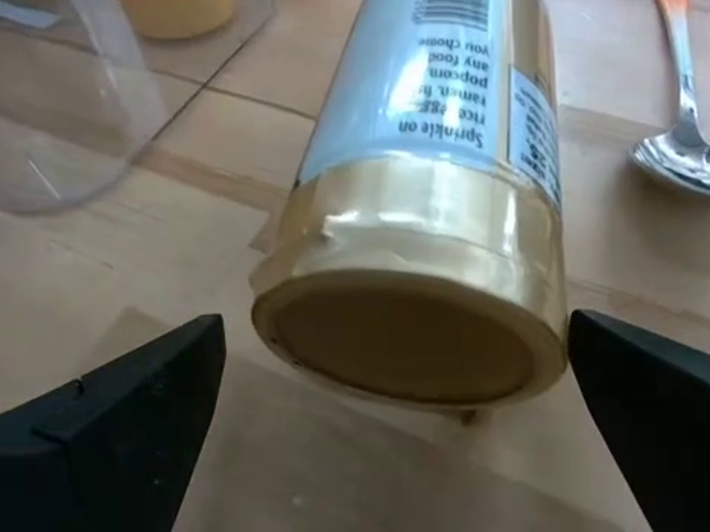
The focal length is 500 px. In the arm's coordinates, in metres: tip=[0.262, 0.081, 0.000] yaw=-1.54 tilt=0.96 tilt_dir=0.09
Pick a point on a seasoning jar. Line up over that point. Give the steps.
Seasoning jar: at (426, 183)
Where the gripper would land: (410, 343)
Gap right in the picture ≈ 0.003 m
Gap up in the picture ≈ 0.011 m
Picture right, in the arm's axes = (cos(yaw), sin(yaw)) = (cos(-1.54), sin(-1.54)) = (0.031, -1.000)
Picture up, in the arm's axes = (-sin(yaw), cos(yaw)) = (1.000, 0.031)
Move = gap right * picture right + gap up * picture up = 0.003 * (0.031, -1.000) + 0.011 * (1.000, 0.031) = (0.011, -0.003) m
Target = tip + move = (0.262, 0.081) + (0.011, -0.003) = (0.273, 0.078) m
Length of the move = sqrt(0.011^2 + (-0.003)^2) = 0.011 m
Lined up before the move (within 0.02 m)? 0.011 < 0.02, so yes
